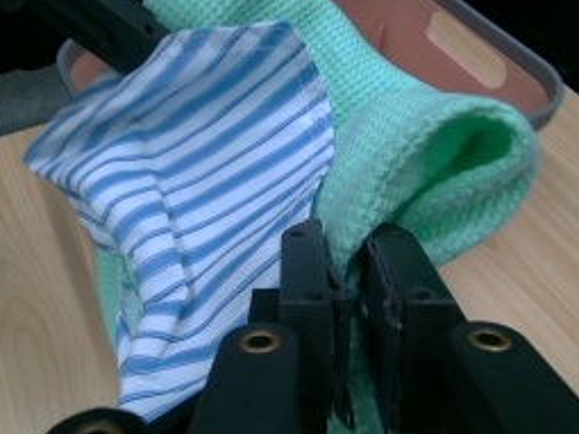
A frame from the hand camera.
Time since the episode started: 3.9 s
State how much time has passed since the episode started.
3.9 s have passed since the episode started.
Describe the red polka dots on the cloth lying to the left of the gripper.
That cloth has no red polka dots; it is white with blue stripes.
i need the depth for the point at (334, 35)
(Unit: centimeters)
approximately 16.1 cm
Please tell me the depth of the point at (69, 210) as seen from the camera. (Unit: centimeters)
approximately 34.0 cm
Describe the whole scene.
A black gripper in the foreground is closed on a mint green textured cloth, with a white cloth with blue stripes next to it. Behind them is a pinkish-brown bin with a grey rim and a handle opening. The surface underneath has a light wood-grain look, and another black mechanical part is visible at the upper left.
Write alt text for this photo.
A black gripper holds a mint green textured cloth beside a blue-and-white striped cloth, with a pinkish-brown bin behind them.
